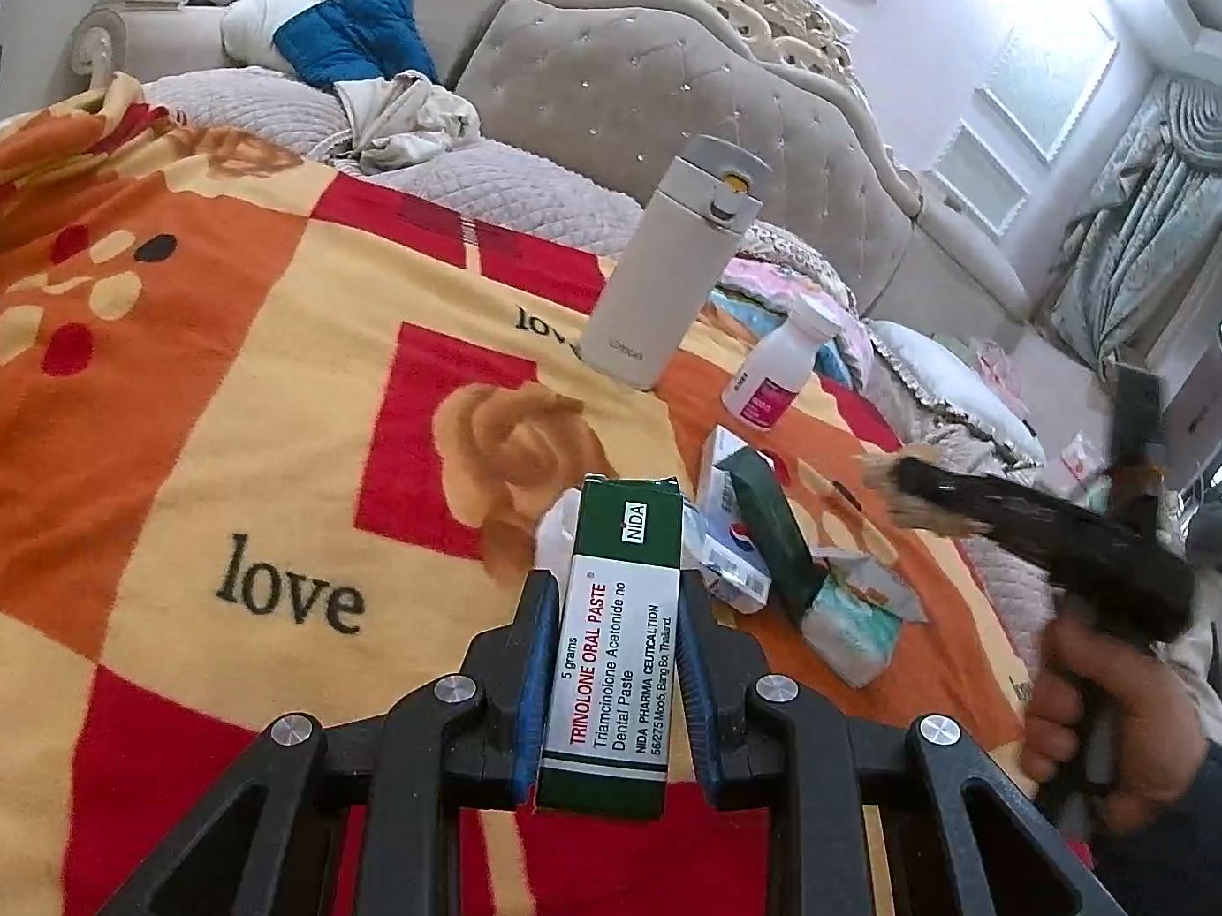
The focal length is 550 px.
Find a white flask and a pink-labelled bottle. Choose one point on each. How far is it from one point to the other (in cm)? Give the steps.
White flask: at (672, 269), depth ≈ 32.0 cm
Pink-labelled bottle: at (775, 372), depth ≈ 39.1 cm
Gap in the image plane ≈ 9.9 cm
Depth gap = 39.1 - 32.0 = 7.1 cm
Distance = sqrt(gap in the image plane^2 + depth gap^2) = sqrt(9.9^2 + 7.1^2) = 12.2 cm
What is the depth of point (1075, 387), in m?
1.471
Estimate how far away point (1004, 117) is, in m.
1.379
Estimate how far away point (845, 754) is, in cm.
6.1
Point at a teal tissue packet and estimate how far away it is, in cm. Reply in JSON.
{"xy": [849, 632], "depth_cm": 25.3}
